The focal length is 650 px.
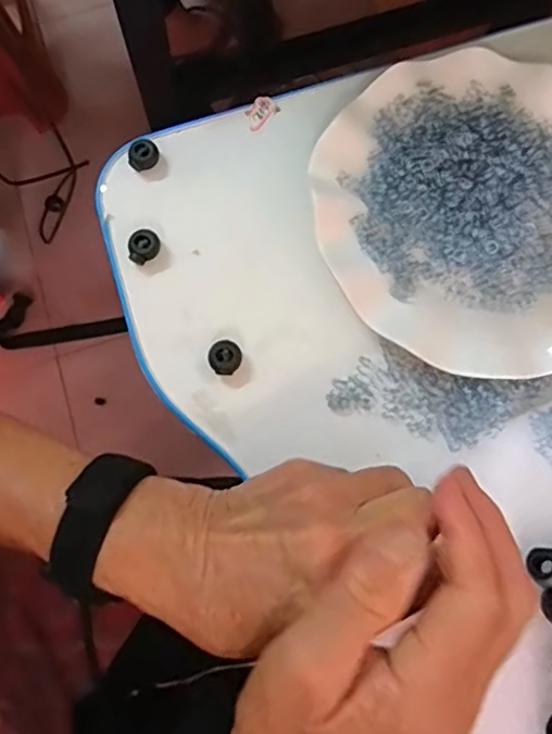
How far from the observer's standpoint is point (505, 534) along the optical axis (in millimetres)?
281

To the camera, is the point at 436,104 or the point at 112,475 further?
the point at 436,104

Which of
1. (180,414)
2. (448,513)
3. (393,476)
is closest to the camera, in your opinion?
(448,513)

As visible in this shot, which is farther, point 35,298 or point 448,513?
point 35,298

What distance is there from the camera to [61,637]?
43.2 cm

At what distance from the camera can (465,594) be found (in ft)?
0.839

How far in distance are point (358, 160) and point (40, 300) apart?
2.532 ft

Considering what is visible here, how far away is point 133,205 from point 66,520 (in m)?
0.176

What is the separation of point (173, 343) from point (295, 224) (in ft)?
0.324

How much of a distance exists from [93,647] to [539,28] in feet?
1.585

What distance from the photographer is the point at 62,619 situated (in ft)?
1.416

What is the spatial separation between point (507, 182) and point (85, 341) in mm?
784

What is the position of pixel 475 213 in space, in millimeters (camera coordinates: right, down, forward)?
(108, -85, 349)

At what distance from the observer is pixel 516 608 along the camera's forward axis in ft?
0.862

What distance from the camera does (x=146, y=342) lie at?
35.2cm

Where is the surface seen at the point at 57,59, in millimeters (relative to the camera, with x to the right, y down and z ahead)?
(-412, -578, 1113)

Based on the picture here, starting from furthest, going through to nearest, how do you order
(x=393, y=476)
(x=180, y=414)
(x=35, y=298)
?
(x=35, y=298) → (x=180, y=414) → (x=393, y=476)

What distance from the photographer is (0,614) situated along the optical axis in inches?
16.20

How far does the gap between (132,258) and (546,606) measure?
0.270 m

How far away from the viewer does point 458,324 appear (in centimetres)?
35.5

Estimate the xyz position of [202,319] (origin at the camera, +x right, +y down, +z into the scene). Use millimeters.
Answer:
(-42, -28, 360)

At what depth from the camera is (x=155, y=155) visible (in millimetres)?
361

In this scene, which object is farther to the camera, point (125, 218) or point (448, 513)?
point (125, 218)
